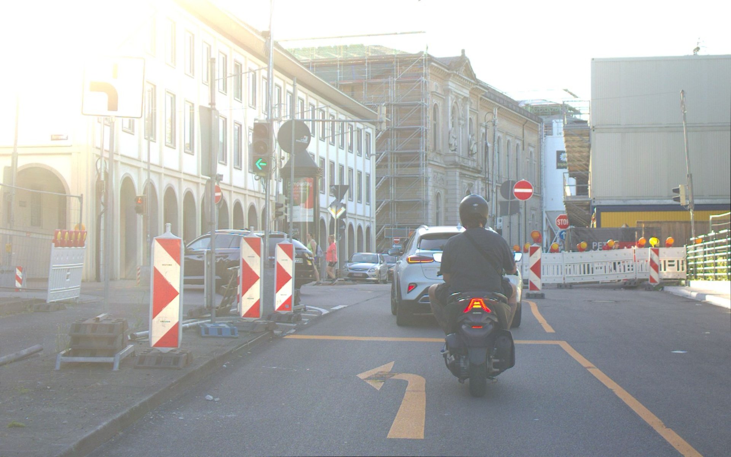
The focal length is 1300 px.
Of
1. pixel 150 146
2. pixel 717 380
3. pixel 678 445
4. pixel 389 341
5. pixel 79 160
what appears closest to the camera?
pixel 678 445

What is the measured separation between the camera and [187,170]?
51877 mm

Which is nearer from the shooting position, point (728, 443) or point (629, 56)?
point (728, 443)

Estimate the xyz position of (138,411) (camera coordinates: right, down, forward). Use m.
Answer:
(-1.62, 1.34, 9.40)

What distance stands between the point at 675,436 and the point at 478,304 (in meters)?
2.19

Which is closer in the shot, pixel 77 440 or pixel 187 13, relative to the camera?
pixel 77 440

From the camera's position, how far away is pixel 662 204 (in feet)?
175

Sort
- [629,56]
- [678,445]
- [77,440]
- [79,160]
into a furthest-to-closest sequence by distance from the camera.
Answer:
[629,56], [79,160], [678,445], [77,440]

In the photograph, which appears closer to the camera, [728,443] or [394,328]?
[728,443]

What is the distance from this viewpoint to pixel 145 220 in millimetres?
47378

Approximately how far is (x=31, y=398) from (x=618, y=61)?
44132 millimetres

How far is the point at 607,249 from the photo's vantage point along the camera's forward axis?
146ft

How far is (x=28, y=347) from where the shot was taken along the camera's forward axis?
15.1 metres

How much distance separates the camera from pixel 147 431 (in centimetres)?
904

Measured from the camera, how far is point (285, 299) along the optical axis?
63.3ft

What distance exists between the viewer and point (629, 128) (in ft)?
168

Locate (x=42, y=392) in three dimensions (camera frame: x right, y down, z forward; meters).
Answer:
(-2.50, 1.31, 10.19)

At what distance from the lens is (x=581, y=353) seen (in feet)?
50.4

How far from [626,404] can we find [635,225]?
38.2 metres

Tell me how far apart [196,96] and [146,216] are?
794 centimetres

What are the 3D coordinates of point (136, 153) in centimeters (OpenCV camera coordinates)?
(-795, -246, 4579)

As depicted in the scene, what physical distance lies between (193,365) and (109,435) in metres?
3.47

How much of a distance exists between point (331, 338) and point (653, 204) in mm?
38709
